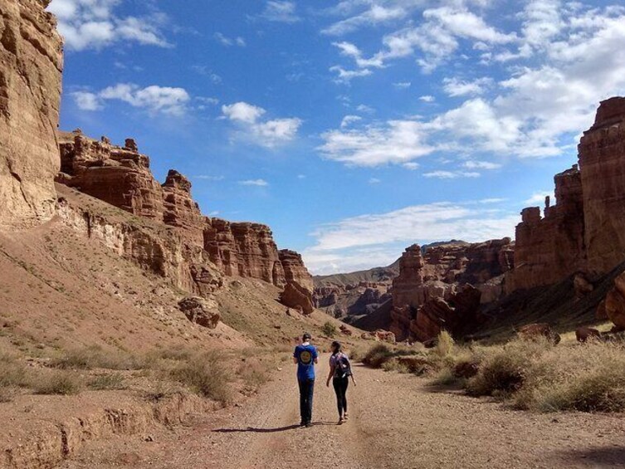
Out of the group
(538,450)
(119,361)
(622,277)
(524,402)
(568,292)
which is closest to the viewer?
(538,450)

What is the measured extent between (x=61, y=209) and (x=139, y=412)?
29954 mm

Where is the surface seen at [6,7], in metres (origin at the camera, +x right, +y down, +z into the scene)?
(-19.01, -14.06, 31.34)

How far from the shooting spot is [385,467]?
22.7ft

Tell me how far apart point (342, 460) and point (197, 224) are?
64.7 meters

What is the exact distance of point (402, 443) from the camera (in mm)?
8269

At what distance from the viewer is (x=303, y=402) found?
1049cm

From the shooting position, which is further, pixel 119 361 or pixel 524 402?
pixel 119 361

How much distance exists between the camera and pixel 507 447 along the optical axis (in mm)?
7468

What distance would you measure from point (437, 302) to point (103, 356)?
153 feet

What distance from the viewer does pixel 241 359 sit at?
88.7 feet

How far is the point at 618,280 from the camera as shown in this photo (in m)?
20.7

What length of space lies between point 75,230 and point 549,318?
1419 inches

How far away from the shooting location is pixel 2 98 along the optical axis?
30000mm

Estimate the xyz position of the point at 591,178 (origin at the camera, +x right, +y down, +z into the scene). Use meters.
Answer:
(28.09, -5.68, 51.04)

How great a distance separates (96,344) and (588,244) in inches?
1872

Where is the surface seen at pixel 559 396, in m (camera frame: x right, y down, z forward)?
(4.93, 3.23, 10.11)

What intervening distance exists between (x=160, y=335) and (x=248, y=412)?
22.5m

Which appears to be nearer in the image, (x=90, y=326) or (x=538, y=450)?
(x=538, y=450)

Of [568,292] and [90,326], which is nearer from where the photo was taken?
[90,326]

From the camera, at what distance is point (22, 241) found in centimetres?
2967

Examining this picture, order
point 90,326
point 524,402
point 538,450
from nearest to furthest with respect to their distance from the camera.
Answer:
point 538,450 < point 524,402 < point 90,326

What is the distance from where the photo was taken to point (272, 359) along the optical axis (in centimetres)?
3243
